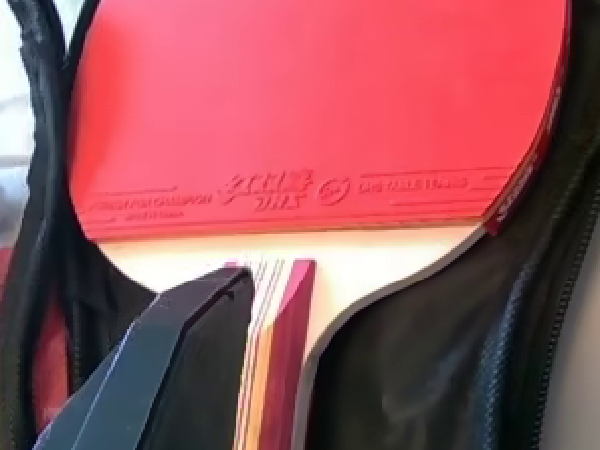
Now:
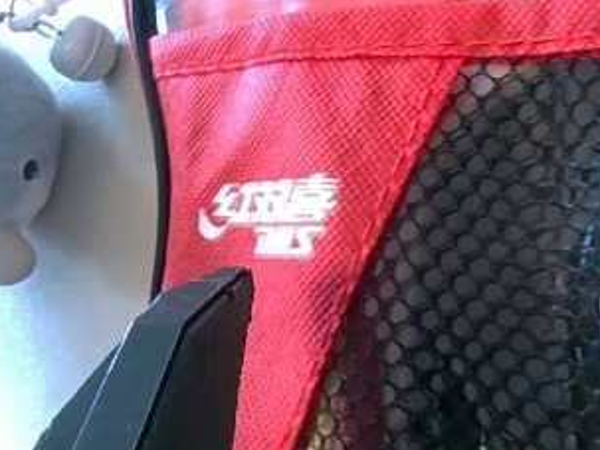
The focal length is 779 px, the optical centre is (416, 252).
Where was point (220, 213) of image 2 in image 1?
hidden
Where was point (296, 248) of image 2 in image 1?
hidden
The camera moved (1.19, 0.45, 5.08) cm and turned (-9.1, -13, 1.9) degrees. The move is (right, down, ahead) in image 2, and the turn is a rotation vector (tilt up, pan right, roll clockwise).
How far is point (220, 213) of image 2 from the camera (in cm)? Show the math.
Same point in image 1: hidden, so can't triangulate
Estimated depth ≈ 15.7 cm
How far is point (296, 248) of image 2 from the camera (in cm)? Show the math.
Same point in image 1: hidden, so can't triangulate
Estimated depth ≈ 14.2 cm
